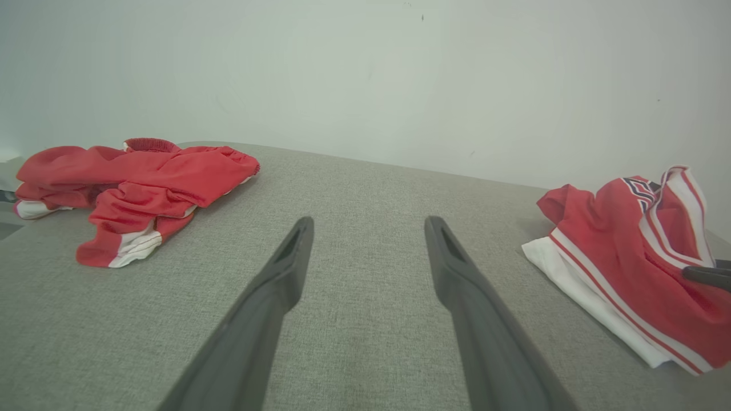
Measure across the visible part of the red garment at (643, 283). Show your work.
Real span ~ 15.9 cm
Opposite edges: (615, 180), (662, 352)
Span in the image = sqrt((662 - 615)**2 + (352 - 180)**2) = 178 px
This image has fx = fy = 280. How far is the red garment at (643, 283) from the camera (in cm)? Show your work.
Depth = focal length * real span / span in the image = 280 * 15.9 / 178 = 25.0 cm
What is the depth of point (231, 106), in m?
0.599
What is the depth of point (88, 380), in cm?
15.4
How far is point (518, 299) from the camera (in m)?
0.247
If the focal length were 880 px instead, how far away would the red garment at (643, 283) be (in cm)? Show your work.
Depth = focal length * real span / span in the image = 880 * 15.9 / 178 = 78.6 cm
